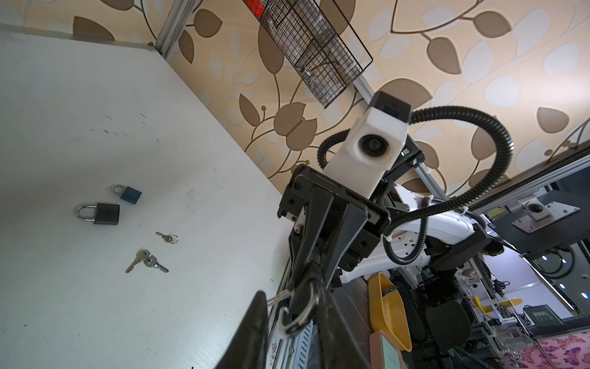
Question: Gust hitting the black padlock at x=107, y=210 on its centre-facing side: would it move right or left in the photo?
1. right
2. left
Answer: 2.

Question: Taking x to grow rightward, would the offset dx = x_centre - x_object for the black padlock at x=107, y=210 be positive or negative?
1. positive
2. negative
Answer: 1.

